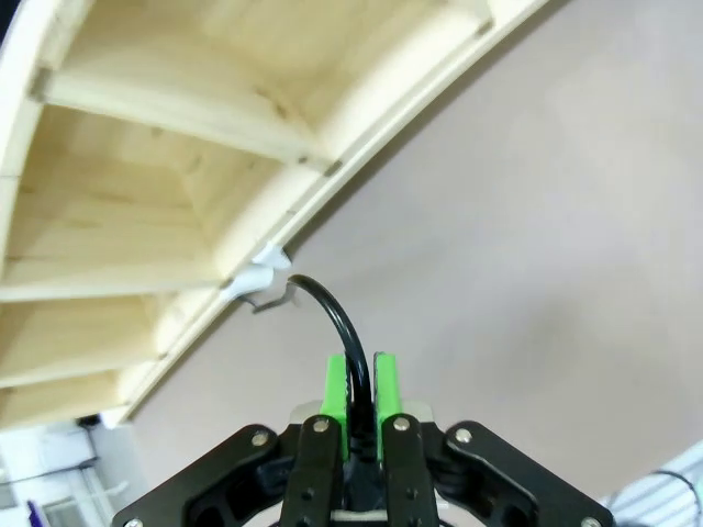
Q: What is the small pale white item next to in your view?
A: It is next to the edge of the wooden shelving unit, near the tip of the black curved item.
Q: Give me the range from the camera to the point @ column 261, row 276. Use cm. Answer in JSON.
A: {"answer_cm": 47.8}
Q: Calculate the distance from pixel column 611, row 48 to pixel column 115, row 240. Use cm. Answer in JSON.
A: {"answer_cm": 52.1}
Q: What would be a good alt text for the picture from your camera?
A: A robot gripper with green fingertips holds a curved black item near a pale wooden shelving unit, seen at a tilt.
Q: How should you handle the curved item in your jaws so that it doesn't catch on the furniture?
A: Grip firmly and back away slowly.
